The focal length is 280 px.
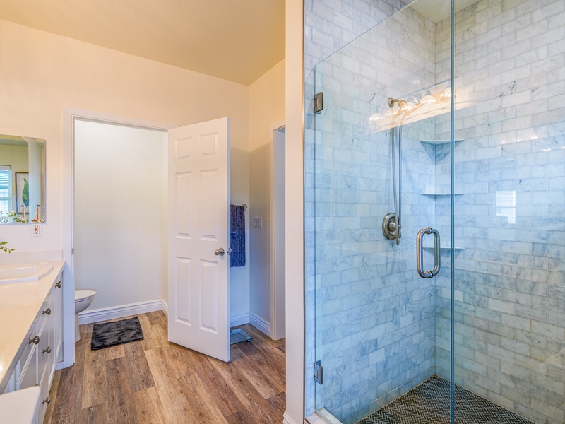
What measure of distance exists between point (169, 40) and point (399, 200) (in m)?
2.30

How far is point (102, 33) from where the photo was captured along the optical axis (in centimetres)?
237

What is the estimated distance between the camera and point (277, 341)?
2.78 metres

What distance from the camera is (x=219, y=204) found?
2470 mm

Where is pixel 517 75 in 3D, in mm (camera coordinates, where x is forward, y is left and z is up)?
(1658, -1421, 825)

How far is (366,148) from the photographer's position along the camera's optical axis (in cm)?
163

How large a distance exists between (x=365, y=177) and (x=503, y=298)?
1.17m

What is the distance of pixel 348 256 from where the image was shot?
165cm

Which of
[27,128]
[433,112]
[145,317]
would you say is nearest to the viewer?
[433,112]

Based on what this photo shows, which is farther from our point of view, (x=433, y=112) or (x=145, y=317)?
(x=145, y=317)

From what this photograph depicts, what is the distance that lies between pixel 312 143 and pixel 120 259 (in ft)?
9.60

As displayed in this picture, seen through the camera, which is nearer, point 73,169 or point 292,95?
point 292,95

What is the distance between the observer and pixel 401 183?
1632 millimetres

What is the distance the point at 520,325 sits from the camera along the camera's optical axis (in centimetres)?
165

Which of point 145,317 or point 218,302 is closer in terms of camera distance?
point 218,302

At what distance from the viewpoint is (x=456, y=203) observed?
1661 millimetres

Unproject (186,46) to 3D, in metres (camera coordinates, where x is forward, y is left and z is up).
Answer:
(2.53, 0.84, 1.46)

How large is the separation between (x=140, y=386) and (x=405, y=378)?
1.82 metres

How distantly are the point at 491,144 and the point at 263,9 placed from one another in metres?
1.81

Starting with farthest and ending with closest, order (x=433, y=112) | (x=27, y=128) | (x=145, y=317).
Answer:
(x=145, y=317)
(x=27, y=128)
(x=433, y=112)

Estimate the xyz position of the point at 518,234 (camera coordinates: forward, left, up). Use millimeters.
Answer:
(1654, -1422, -139)

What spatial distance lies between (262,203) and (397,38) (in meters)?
1.88

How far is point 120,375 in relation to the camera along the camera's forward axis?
87.1 inches
